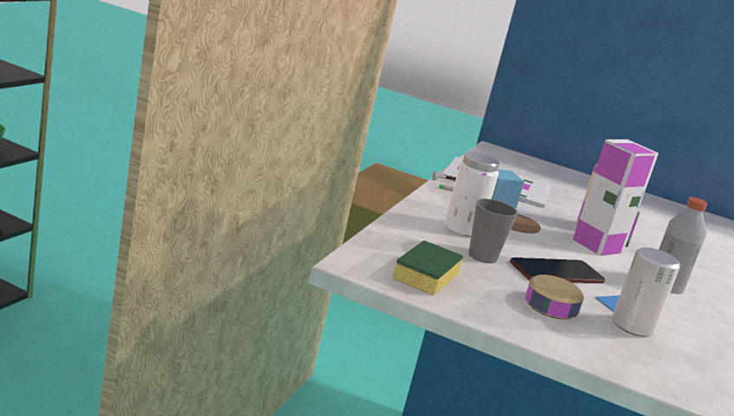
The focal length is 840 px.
Q1. Give the 3D distance separating the jar near (470, 191) and the box near (614, 196). In metres, please.
A1. 0.28 m

Q2. Tell me how far into the scene the surface at (602, 175) sits, measured from the camera. In metres, please.
A2. 1.54 m

Q3. Work out how far the surface at (560, 370) is from the camera's viewpoint. In metres, please.
A3. 1.15 m

Q4. the depth at the jar near (470, 191)? In metres, please.
A4. 1.46 m

Q5. Give me the direct distance from the can near (646, 291) to the surface at (602, 175). In metres, please.
A5. 0.35 m

